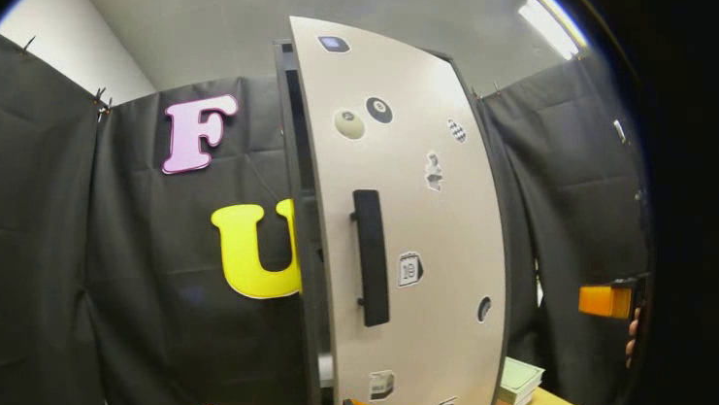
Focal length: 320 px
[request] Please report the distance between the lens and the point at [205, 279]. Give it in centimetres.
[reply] 79.6 cm
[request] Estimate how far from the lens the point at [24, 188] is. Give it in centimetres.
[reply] 53.7 cm
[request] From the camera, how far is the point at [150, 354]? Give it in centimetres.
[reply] 68.8 cm
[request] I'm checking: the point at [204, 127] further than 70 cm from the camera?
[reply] yes
